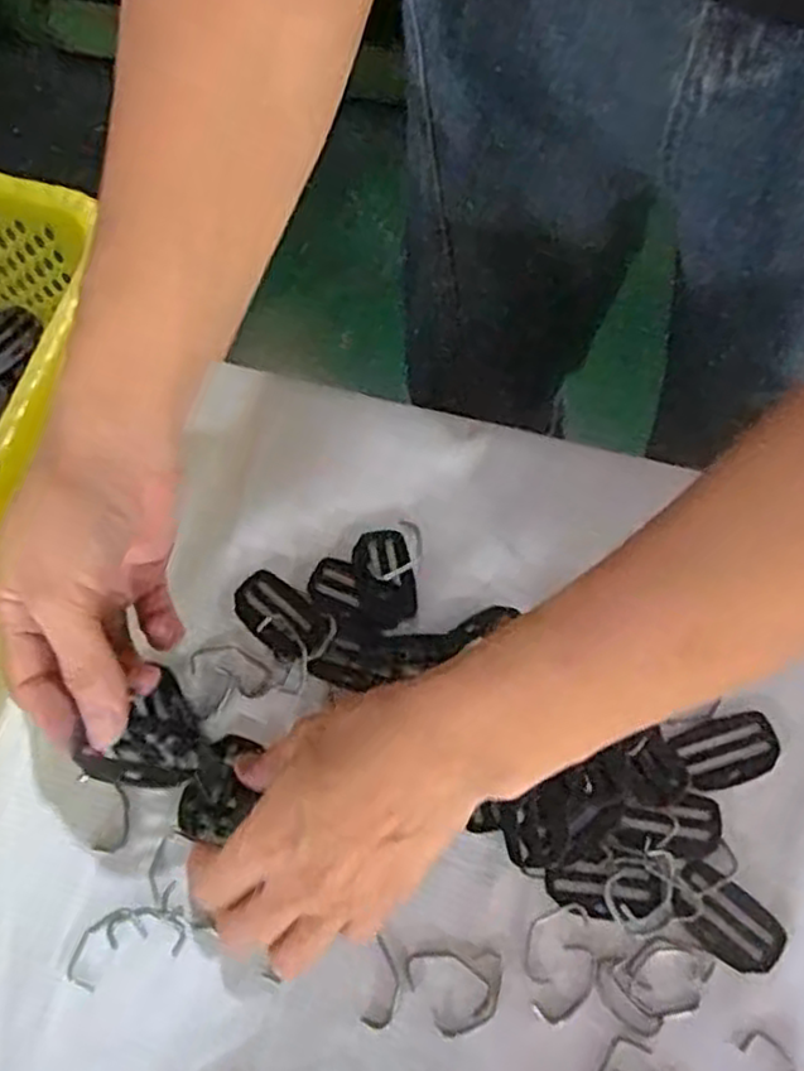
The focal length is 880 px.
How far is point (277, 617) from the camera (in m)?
0.405
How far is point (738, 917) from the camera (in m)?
0.354
